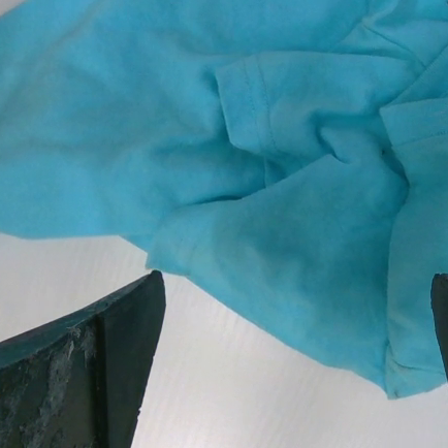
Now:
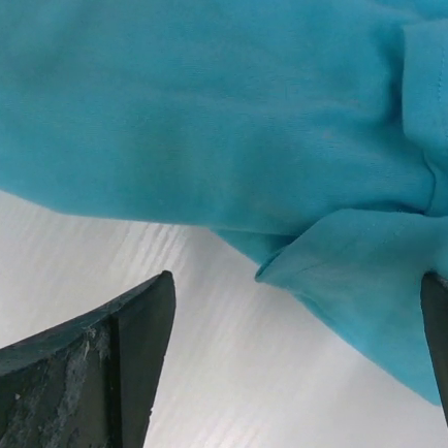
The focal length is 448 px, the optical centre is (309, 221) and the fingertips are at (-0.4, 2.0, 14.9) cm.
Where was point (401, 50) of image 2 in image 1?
[217, 85]
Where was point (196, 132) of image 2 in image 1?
[90, 170]
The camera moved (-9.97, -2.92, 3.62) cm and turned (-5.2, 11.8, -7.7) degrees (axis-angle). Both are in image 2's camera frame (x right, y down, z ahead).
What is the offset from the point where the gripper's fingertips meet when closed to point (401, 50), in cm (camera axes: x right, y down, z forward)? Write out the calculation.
Match in image 1: (217, 85)
Lens distortion: small
With the camera's turn undone = (217, 85) rotated by (5.2, -11.8, 7.7) degrees = (135, 10)
Disparity in x = 135 − 401 = -266 px
Pixels from centre = 135 − 309 = -174 px
Depth = (focal length × move right − pixels from centre × move ahead) / disparity = (448 × (-9.97) − (-174) × 3.62) / (-266) = (-4466.56 − (-629.88)) / (-266) = -3836.68 / (-266) = 14.4 cm
Right of the camera = (x − centre x) × depth / focal length = (401 − 309) × 14.4 / 448 = 3.0 cm
Down from the camera = (y − centre y) × depth / focal length = (50 − 221) × 14.4 / 448 = -5.5 cm
From the fingertips = (right, down, depth) − fingertips = (3.0, -5.5, 14.4) − (-0.4, 2.0, 14.9) = (3.4, -7.5, -0.5) cm
Would closing now pinch that exact spot? no
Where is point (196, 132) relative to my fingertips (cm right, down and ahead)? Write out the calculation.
Match in image 1: (90, 170)
Lens distortion: small
With the camera's turn undone = (90, 170) rotated by (5.2, -11.8, 7.7) degrees = (-31, 78)
Disparity in x = -31 − 196 = -227 px
Pixels from centre = -31 − 309 = -340 px
Depth = (focal length × move right − pixels from centre × move ahead) / disparity = (448 × (-9.97) − (-340) × 3.62) / (-227) = (-4466.56 − (-1230.8)) / (-227) = -3235.76 / (-227) = 14.3 cm
Right of the camera = (x − centre x) × depth / focal length = (196 − 309) × 14.3 / 448 = -3.6 cm
Down from the camera = (y − centre y) × depth / focal length = (132 − 221) × 14.3 / 448 = -2.8 cm
From the fingertips = (right, down, depth) − fingertips = (-3.6, -2.8, 14.3) − (-0.4, 2.0, 14.9) = (-3.2, -4.8, -0.6) cm
Would closing now pinch that exact spot? no
